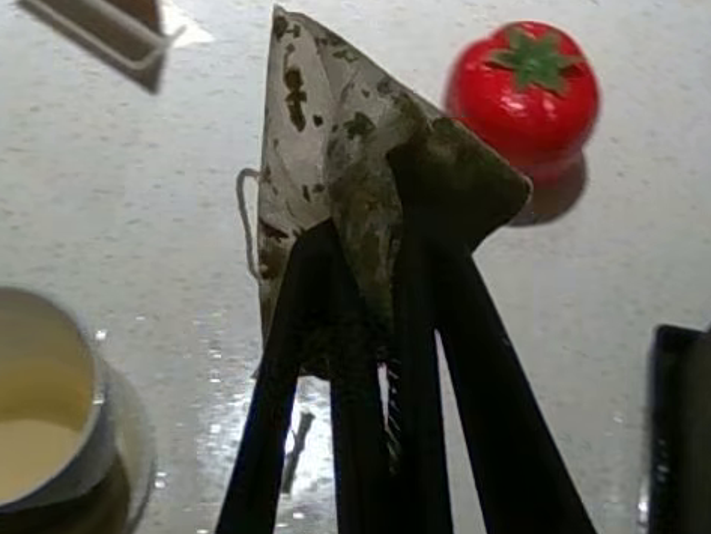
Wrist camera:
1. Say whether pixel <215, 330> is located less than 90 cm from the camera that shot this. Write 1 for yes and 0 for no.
1
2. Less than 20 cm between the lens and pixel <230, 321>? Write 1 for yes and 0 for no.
0
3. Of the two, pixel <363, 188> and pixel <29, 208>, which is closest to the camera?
Pixel <363, 188>
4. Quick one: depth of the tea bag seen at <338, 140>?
11.6 cm
